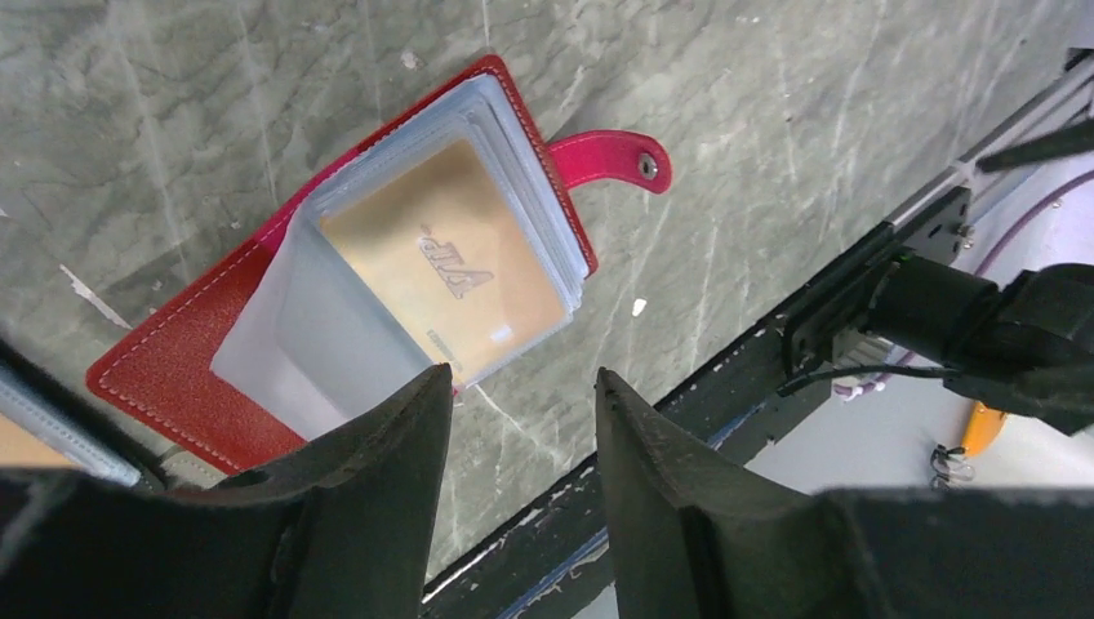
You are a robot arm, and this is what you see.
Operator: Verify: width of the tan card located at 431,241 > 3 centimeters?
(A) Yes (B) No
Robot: (A)
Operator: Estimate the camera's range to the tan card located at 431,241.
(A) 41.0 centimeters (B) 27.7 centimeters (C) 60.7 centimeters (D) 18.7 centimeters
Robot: (D)
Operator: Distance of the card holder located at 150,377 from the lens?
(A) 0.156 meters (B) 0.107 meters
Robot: (A)
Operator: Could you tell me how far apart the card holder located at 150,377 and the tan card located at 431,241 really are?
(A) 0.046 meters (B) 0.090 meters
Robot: (B)
